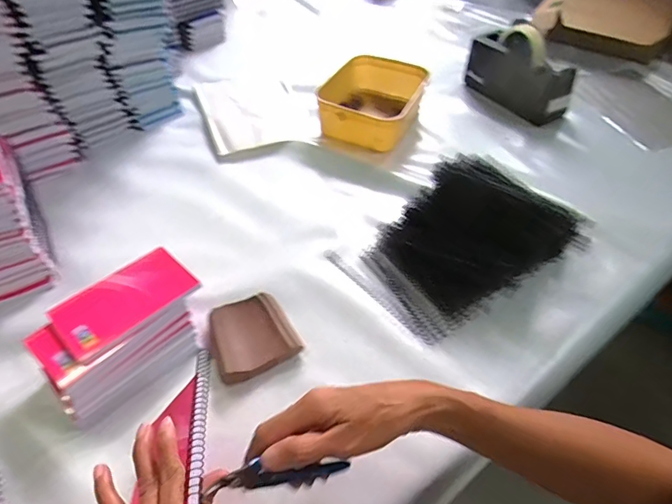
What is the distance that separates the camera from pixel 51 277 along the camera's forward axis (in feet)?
1.789

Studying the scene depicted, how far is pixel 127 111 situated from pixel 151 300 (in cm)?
46.9

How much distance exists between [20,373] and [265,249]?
11.74 inches

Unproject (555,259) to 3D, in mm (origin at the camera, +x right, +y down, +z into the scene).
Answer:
(284, 10, 572)

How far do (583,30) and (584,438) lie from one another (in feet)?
3.064

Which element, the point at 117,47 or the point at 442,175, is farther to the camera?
the point at 117,47

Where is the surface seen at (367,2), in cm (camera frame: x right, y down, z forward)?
(9.3, -73.2, 129.4)

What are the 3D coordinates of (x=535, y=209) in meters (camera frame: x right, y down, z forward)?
(0.222, -0.047, 0.492)

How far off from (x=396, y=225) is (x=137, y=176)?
422mm

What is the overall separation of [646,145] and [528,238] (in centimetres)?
45.6

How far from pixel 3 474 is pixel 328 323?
327mm

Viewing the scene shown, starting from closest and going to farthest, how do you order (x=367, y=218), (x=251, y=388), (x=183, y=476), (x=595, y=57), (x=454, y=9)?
(x=183, y=476) < (x=251, y=388) < (x=367, y=218) < (x=595, y=57) < (x=454, y=9)

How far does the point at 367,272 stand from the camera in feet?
1.833

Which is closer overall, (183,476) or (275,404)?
(183,476)

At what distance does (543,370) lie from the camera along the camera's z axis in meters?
0.464

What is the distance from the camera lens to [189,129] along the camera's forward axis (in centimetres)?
78.9

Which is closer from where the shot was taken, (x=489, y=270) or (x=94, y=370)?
(x=94, y=370)

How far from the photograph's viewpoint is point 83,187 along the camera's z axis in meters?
0.677

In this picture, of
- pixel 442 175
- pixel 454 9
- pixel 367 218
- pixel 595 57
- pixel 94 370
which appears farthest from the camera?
pixel 454 9

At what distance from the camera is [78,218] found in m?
0.626

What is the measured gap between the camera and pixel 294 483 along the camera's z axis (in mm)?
345

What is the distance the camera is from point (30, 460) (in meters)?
0.404

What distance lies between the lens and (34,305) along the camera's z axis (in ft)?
1.733
